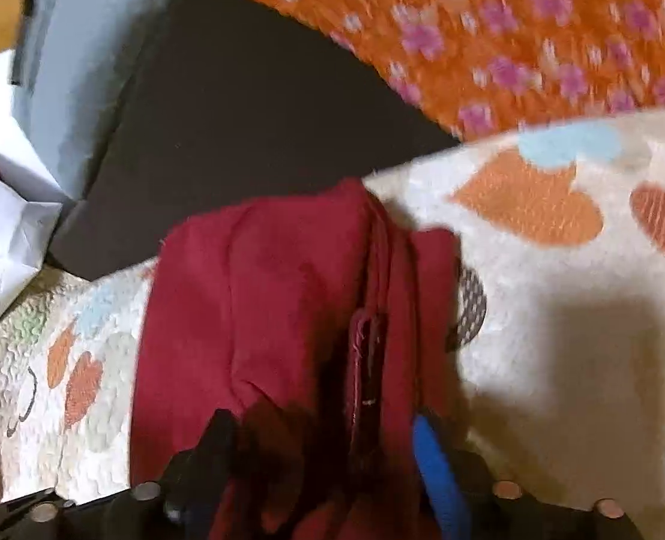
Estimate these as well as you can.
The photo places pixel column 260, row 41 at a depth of 25.4cm.
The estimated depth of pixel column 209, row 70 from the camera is 27.8cm.
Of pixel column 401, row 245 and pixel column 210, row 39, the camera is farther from pixel column 210, row 39.
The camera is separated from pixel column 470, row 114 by 28.2cm.
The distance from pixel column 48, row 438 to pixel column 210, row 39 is 45.7cm.
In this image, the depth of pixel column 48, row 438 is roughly 30.9cm.
